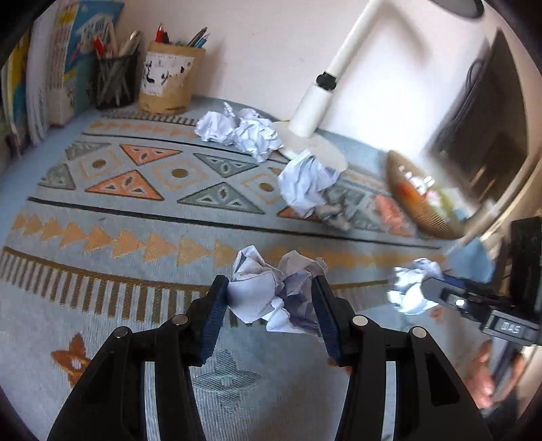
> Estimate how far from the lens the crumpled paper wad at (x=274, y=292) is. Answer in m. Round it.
0.11 m
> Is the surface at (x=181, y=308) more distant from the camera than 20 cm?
No
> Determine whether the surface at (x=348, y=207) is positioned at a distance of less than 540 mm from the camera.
Yes
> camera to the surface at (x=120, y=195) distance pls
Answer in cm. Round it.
16 cm
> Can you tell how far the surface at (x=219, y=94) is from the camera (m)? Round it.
0.34 m
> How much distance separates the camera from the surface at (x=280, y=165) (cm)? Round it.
29 cm
